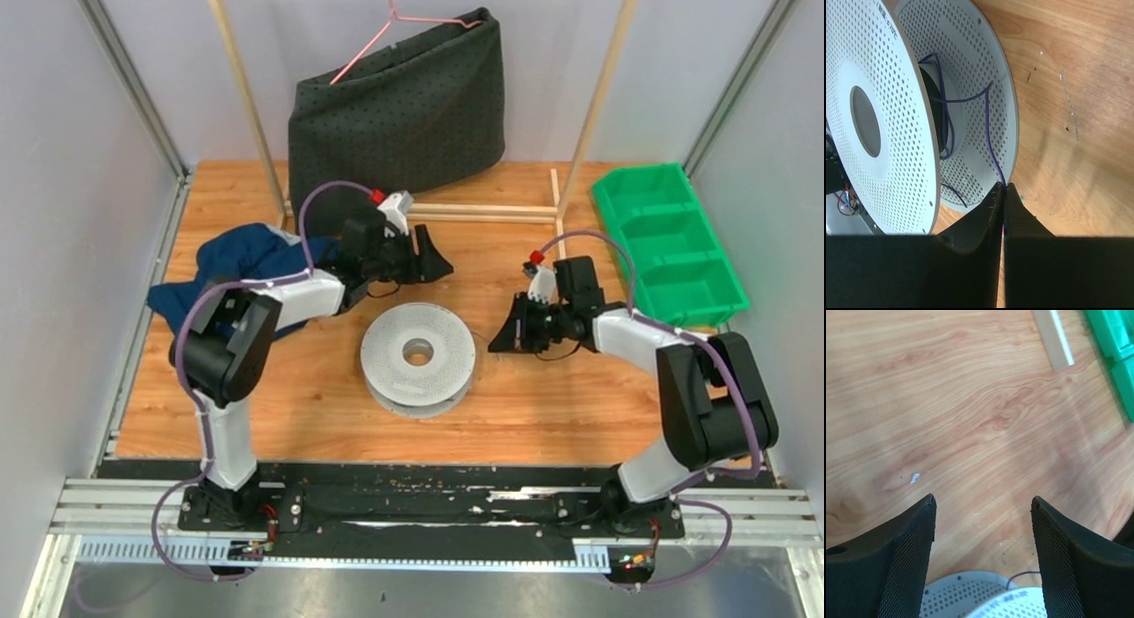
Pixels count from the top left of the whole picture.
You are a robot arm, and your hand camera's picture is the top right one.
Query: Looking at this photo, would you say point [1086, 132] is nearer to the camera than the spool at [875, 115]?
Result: yes
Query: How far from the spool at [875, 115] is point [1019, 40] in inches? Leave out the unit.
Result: 4.4
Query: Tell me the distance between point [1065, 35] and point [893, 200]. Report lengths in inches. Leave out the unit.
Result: 6.3
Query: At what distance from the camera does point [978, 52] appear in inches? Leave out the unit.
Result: 7.7
